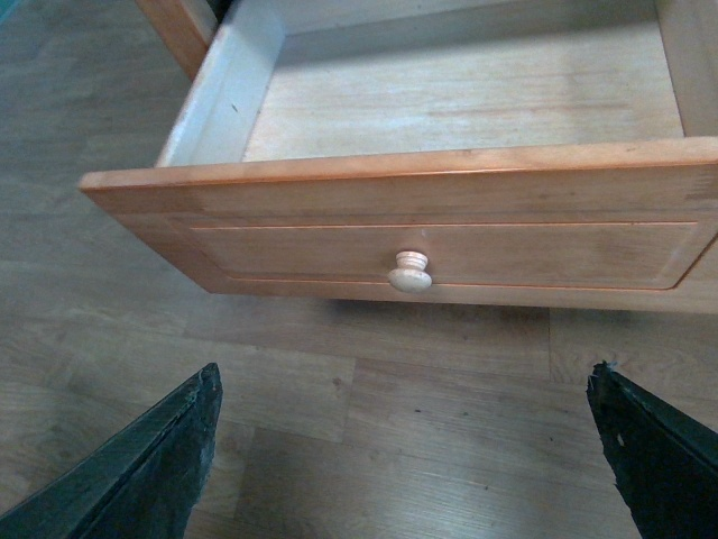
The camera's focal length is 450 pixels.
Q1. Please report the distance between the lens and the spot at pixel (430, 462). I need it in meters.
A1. About 0.524 meters.

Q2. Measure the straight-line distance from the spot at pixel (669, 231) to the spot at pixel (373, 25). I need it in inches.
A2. About 13.4 inches.

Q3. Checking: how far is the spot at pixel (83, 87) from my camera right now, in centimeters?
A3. About 115.7 centimeters.

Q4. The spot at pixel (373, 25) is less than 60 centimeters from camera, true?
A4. Yes.

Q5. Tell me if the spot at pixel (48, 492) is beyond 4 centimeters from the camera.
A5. Yes.

